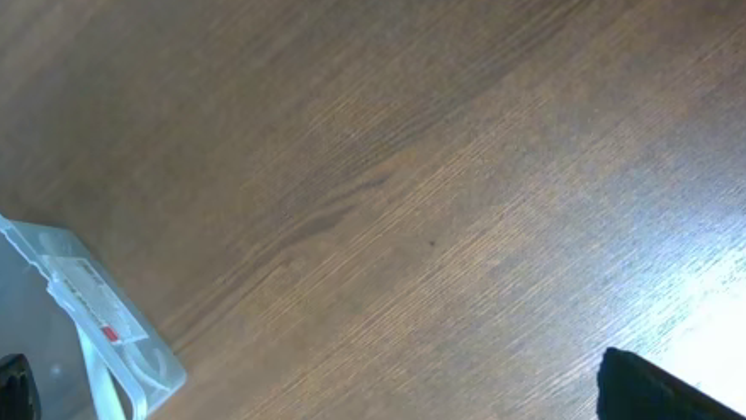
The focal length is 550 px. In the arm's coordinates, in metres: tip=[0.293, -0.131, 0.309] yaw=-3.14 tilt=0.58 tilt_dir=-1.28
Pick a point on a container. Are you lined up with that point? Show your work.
Container: pixel (7, 293)
Going straight down, the gripper lands at: (384, 284)
Error right in the image ≈ -0.314 m
Error up in the image ≈ -0.013 m
Image right, in the arm's axes = (cos(yaw), sin(yaw)) = (cos(-3.14), sin(-3.14)) = (-1.000, -0.002)
Image up, in the arm's axes = (-sin(yaw), cos(yaw)) = (0.002, -1.000)
Move = error right × image right + error up × image up = -0.314 × (-1.000, -0.002) + (-0.013) × (0.002, -1.000) = (0.314, 0.014) m
New position = tip + move = (0.293, -0.131) + (0.314, 0.014) = (0.607, -0.117) m
Distance to move = √(0.314² + 0.014²) = 0.314 m
Lined up (within 0.02 m)? 0.314 ≥ 0.02, so no
